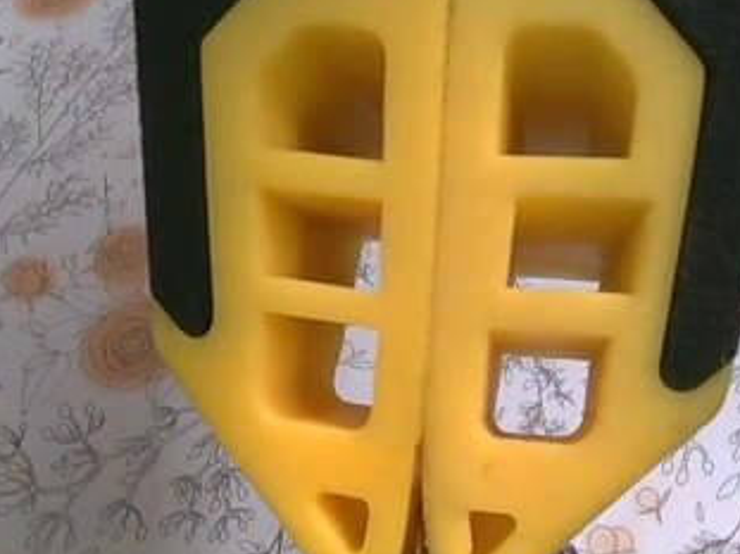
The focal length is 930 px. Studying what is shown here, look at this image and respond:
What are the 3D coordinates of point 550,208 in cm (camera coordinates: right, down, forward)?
(1.5, -0.6, 7.8)

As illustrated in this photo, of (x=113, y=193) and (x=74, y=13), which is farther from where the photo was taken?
(x=74, y=13)

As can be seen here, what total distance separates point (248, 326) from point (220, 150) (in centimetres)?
1.6

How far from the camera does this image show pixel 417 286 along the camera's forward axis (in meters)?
0.079

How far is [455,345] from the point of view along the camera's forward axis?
80 mm

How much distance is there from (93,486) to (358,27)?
0.258 metres

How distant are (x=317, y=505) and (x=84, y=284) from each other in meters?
0.287

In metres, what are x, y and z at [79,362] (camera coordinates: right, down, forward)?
(-0.103, 0.031, 0.331)

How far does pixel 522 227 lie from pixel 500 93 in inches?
0.50

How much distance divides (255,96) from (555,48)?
0.99 inches

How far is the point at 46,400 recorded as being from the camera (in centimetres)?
32.3

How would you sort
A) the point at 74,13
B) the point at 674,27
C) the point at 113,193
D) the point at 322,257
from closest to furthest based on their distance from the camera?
the point at 674,27 < the point at 322,257 < the point at 113,193 < the point at 74,13

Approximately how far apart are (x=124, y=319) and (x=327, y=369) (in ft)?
0.835

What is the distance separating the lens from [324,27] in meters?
0.077

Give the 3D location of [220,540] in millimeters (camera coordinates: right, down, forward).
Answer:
(-47, 82, 285)

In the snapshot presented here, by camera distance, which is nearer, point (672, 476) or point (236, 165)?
point (236, 165)

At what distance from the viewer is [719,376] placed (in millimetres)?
76

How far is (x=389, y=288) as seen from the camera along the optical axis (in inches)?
3.10

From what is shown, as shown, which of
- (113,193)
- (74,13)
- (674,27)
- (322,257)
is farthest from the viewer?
(74,13)

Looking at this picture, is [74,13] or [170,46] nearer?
[170,46]

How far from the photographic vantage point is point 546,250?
88mm

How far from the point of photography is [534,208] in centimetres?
7.8

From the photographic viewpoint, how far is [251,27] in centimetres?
7.9
